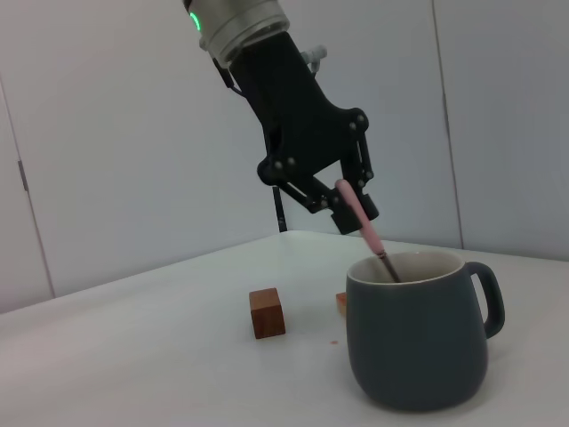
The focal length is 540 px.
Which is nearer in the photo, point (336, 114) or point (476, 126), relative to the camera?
point (336, 114)

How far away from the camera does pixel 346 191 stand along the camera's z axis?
389 millimetres

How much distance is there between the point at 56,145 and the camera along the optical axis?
0.826 metres

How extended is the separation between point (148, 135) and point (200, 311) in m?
0.382

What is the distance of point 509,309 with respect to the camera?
0.488 m

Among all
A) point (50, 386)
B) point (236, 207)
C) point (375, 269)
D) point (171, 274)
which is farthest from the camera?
point (236, 207)

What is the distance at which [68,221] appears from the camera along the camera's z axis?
84.2 centimetres

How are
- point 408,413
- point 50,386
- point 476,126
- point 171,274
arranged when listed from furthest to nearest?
point 171,274 > point 476,126 > point 50,386 > point 408,413

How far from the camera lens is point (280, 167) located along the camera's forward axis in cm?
37.5

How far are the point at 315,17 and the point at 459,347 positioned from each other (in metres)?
0.642

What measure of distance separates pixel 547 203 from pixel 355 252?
275 mm

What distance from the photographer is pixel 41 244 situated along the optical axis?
2.714 feet

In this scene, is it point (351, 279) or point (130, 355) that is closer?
point (351, 279)

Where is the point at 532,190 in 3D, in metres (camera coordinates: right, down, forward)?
(0.271, -0.027, 0.607)

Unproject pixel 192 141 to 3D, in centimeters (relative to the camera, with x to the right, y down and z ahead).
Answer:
(-16.9, -12.6, 93.0)

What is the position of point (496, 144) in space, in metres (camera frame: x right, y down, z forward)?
(0.240, -0.082, 0.632)

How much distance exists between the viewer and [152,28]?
0.883 m

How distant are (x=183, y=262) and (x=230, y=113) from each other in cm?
27.7

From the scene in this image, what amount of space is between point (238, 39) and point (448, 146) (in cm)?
40.6

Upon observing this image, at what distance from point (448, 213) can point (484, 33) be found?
0.228m

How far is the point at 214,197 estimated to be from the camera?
95.8 centimetres

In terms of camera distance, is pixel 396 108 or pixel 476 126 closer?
pixel 476 126

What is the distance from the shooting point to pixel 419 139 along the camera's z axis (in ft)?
2.380
